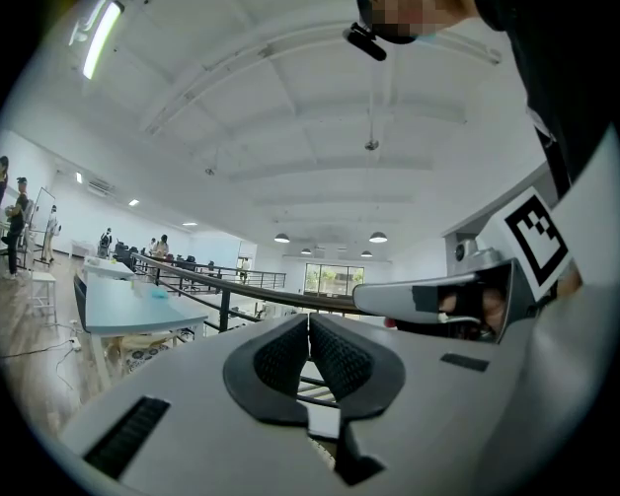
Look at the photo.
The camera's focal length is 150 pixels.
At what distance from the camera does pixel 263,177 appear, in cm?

approx. 355.6 cm

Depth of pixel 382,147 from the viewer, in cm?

approx. 238.1 cm

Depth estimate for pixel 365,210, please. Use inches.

approx. 181.3 in

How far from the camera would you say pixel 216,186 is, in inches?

approx. 135.0 in

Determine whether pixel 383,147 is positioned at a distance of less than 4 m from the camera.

yes

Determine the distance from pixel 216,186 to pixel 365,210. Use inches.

approx. 176.8 in

